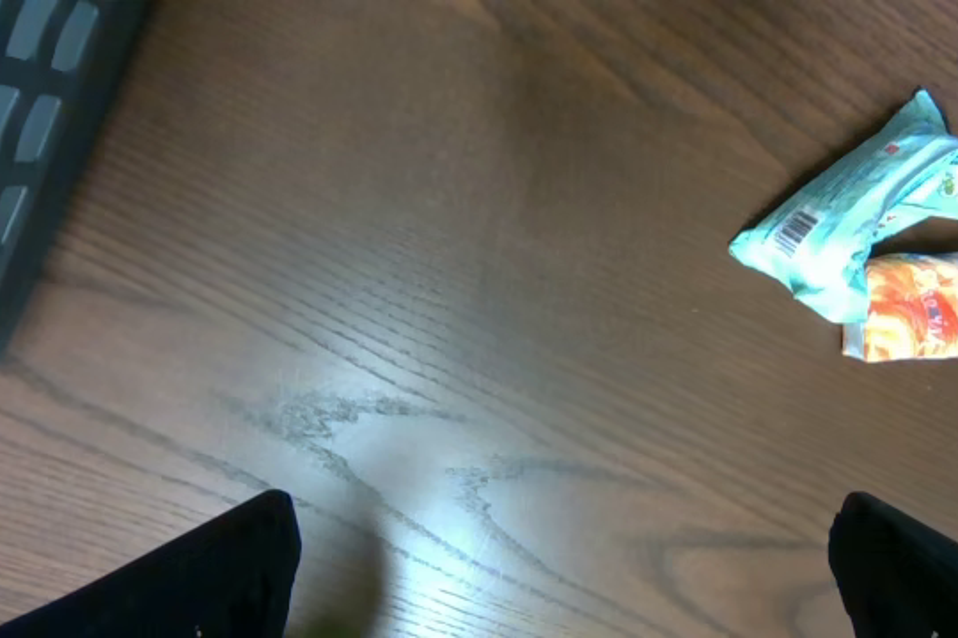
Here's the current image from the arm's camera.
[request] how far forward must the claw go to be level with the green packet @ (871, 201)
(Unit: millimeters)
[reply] Looks like 193 millimeters.
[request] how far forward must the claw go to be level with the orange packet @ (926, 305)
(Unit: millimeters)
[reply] Looks like 193 millimeters.
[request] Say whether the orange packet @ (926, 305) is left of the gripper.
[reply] No
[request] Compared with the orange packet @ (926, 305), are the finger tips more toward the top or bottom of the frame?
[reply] The finger tips are nearer the bottom of the frame than the orange packet @ (926, 305).
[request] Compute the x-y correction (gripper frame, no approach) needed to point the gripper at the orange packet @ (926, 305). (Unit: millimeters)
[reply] It's 184 millimeters right and 49 millimeters down.
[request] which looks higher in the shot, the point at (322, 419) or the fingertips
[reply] The point at (322, 419) is higher in the shot.
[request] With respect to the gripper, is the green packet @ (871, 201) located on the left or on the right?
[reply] From what I can see, right.
